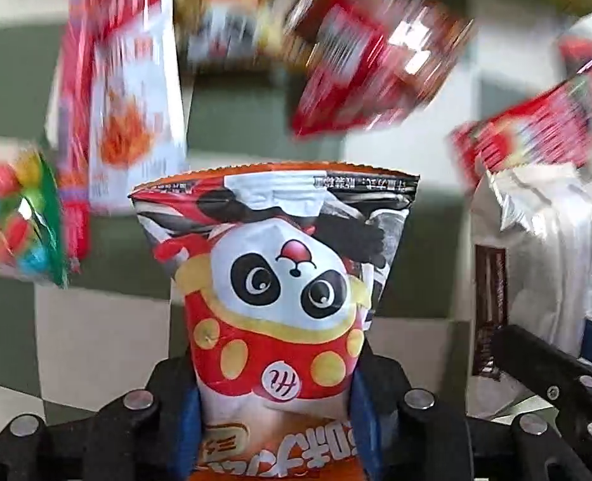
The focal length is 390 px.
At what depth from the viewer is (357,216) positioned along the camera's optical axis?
0.093 metres

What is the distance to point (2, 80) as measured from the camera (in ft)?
0.639

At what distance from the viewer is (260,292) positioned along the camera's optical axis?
8.8cm

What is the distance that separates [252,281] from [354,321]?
26 millimetres

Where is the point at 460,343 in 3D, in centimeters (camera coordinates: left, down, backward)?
(-11.3, 7.1, -24.7)

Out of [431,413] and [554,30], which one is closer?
[431,413]

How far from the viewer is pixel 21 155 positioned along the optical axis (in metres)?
0.200

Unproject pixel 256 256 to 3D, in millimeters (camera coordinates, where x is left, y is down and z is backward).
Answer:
(9, 4, -88)

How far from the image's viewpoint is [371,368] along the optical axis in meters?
0.096

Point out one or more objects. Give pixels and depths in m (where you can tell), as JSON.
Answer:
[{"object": "silver pack", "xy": [537, 248]}, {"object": "panda snack bag", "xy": [278, 294], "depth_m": 0.089}]

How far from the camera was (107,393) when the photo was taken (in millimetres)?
215

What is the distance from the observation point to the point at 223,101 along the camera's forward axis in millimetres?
213

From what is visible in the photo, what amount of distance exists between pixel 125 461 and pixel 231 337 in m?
0.038

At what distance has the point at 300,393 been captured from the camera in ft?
0.297

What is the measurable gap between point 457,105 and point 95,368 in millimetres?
286

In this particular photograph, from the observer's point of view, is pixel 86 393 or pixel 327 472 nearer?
pixel 327 472

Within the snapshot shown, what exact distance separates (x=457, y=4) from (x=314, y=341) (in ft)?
0.844

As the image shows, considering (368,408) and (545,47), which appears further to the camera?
(545,47)
